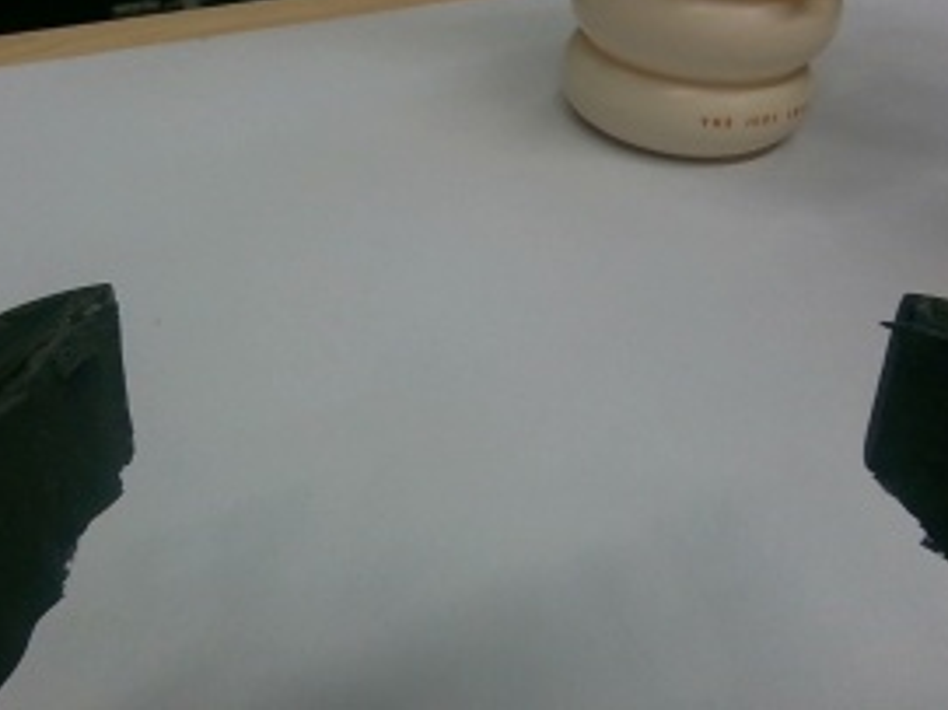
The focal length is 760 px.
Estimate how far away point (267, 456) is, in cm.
19.1
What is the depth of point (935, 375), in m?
0.08
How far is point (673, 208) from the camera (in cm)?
27.9
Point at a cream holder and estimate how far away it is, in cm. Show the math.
Position in the image: (708, 1)
Edges: (575, 13), (837, 13)
Apparent size = 837 - 575 = 262 px
Actual size ≈ 9.4 cm
Depth = focal length · actual size / apparent size = 760 · 9.4 / 262 = 27.3 cm
